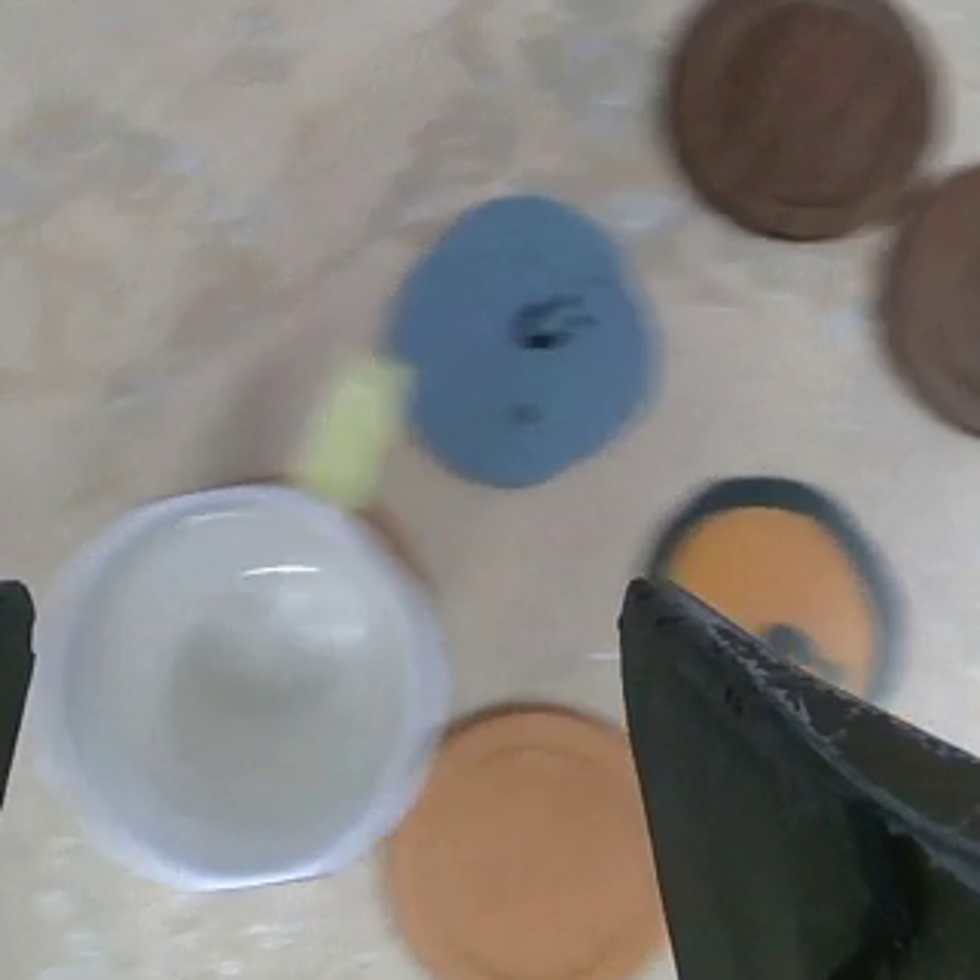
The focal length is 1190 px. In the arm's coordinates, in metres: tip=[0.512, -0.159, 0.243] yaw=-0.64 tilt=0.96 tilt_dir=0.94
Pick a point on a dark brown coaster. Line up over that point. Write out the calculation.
Dark brown coaster: pixel (798, 108)
Spot straight below the gripper: (352, 590)
Offset right in the image ≈ 0.138 m
Offset up in the image ≈ 0.149 m
Image right, in the arm's axes = (cos(yaw), sin(yaw)) = (cos(-0.64), sin(-0.64)) = (0.802, -0.597)
Image up, in the arm's axes = (-sin(yaw), cos(yaw)) = (0.597, 0.802)
Move = offset right · image right + offset up · image up = 0.138 · (0.802, -0.597) + 0.149 · (0.597, 0.802) = (0.200, 0.037) m
Target = tip + move = (0.512, -0.159) + (0.200, 0.037) = (0.712, -0.122) m
Length of the move = √(0.200² + 0.037²) = 0.203 m
Already lined up (within 0.02 m)? 0.203 ≥ 0.02, so no
